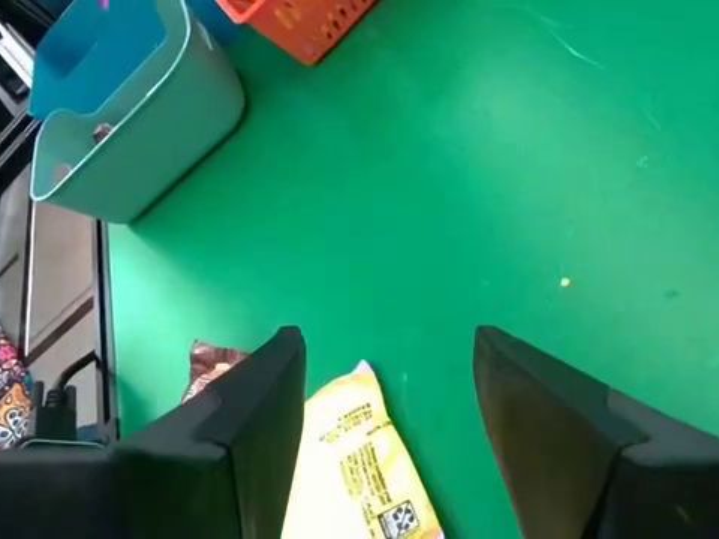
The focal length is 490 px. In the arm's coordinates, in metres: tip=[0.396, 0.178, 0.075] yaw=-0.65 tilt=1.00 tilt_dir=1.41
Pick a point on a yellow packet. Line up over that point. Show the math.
Yellow packet: pixel (349, 464)
Going straight down, the gripper lands at: (506, 402)
Gap right in the image ~ -0.059 m
Gap up in the image ~ -0.017 m
Image right, in the arm's axes = (cos(yaw), sin(yaw)) = (cos(-0.65), sin(-0.65)) = (0.796, -0.605)
Image up, in the arm's axes = (-sin(yaw), cos(yaw)) = (0.605, 0.796)
Move = gap right * image right + gap up * image up = -0.059 * (0.796, -0.605) + (-0.017) * (0.605, 0.796) = (-0.057, 0.022) m
Goal = tip + move = (0.396, 0.178) + (-0.057, 0.022) = (0.339, 0.200) m
Distance to move = sqrt((-0.057)**2 + 0.022**2) = 0.061 m
Lined up already (within 0.02 m)? 0.061 >= 0.02, so no
